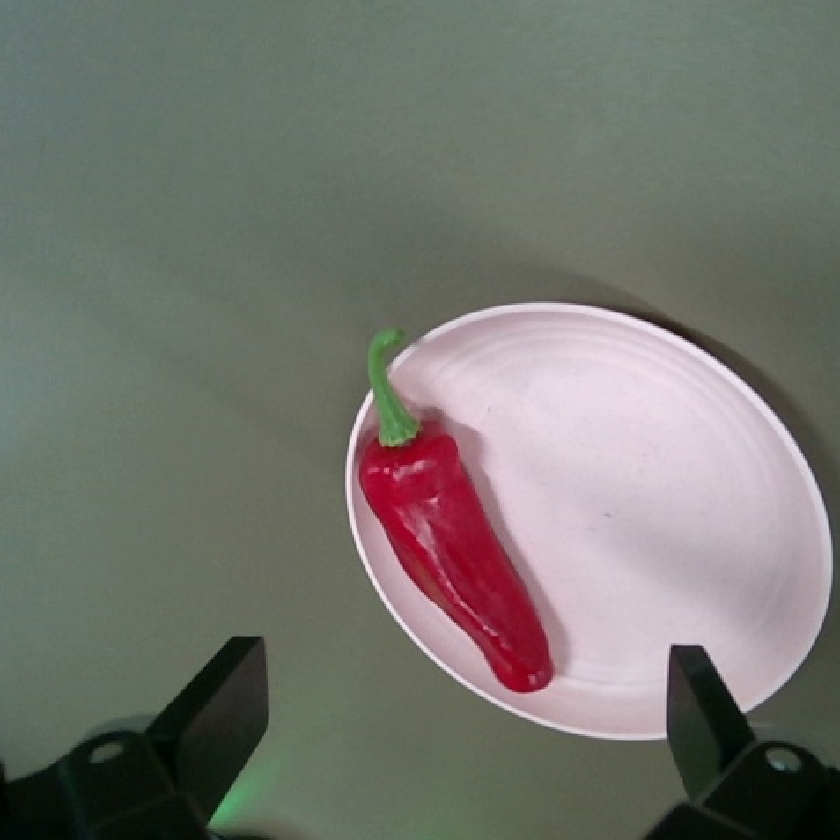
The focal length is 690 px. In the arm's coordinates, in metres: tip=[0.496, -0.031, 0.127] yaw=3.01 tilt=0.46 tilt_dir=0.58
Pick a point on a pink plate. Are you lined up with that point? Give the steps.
Pink plate: at (682, 522)
Spot straight below the gripper: (595, 464)
Gap right in the image ~ 0.036 m
Gap up in the image ~ -0.020 m
Image right, in the arm's axes = (cos(yaw), sin(yaw)) = (cos(3.01), sin(3.01)) = (-0.991, 0.131)
Image up, in the arm's axes = (-sin(yaw), cos(yaw)) = (-0.131, -0.991)
Move = gap right * image right + gap up * image up = 0.036 * (-0.991, 0.131) + (-0.020) * (-0.131, -0.991) = (-0.033, 0.025) m
Goal = tip + move = (0.496, -0.031) + (-0.033, 0.025) = (0.463, -0.006) m
Distance to move = sqrt((-0.033)**2 + 0.025**2) = 0.041 m
Lined up (within 0.02 m)? 0.041 >= 0.02, so no
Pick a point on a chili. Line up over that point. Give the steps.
Chili: at (451, 536)
Spot straight below the gripper: (595, 464)
Gap right in the image ~ -0.053 m
Gap up in the image ~ -0.027 m
Image right, in the arm's axes = (cos(yaw), sin(yaw)) = (cos(3.01), sin(3.01)) = (-0.991, 0.131)
Image up, in the arm's axes = (-sin(yaw), cos(yaw)) = (-0.131, -0.991)
Move = gap right * image right + gap up * image up = -0.053 * (-0.991, 0.131) + (-0.027) * (-0.131, -0.991) = (0.056, 0.020) m
Goal = tip + move = (0.496, -0.031) + (0.056, 0.020) = (0.552, -0.011) m
Distance to move = sqrt(0.056**2 + 0.020**2) = 0.059 m
Already lined up (within 0.02 m)? 0.059 >= 0.02, so no
